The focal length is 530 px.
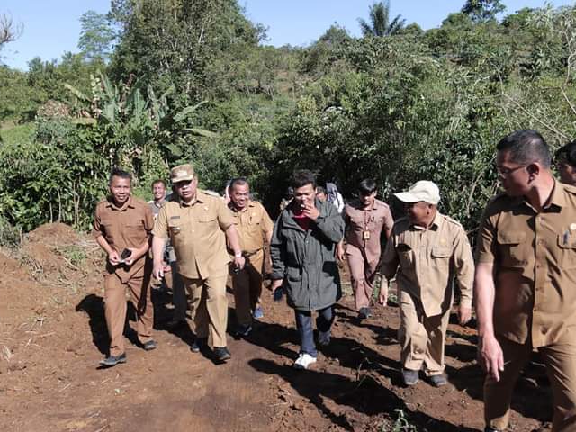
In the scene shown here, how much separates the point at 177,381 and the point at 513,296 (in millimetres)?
3205

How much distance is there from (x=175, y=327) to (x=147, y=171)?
700 centimetres

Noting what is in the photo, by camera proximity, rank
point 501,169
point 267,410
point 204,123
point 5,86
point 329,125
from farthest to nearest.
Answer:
1. point 5,86
2. point 204,123
3. point 329,125
4. point 267,410
5. point 501,169

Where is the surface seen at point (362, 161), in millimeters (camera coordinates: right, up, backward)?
(1518, 1112, -10785)

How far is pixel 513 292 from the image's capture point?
9.32 ft

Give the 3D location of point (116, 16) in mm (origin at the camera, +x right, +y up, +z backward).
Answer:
(-6420, 7468, -19902)

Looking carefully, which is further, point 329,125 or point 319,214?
point 329,125

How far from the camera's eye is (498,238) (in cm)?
279

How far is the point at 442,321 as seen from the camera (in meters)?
4.21

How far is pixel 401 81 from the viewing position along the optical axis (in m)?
8.62

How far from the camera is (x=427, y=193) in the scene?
394 cm

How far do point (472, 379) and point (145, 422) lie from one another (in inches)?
107

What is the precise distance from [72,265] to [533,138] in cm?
739

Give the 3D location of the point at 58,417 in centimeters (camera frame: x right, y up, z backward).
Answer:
(-187, -164, -435)

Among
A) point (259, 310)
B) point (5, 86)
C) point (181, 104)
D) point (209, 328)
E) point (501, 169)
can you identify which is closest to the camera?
point (501, 169)

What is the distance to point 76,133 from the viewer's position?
35.0 ft

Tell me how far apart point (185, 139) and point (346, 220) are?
931 centimetres

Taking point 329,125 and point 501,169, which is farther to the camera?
point 329,125

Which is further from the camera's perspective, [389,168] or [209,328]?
[389,168]

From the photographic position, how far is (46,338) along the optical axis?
19.3ft

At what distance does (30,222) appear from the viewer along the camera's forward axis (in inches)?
385

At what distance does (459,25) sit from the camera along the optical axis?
2970 centimetres

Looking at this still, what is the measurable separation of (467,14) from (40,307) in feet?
104
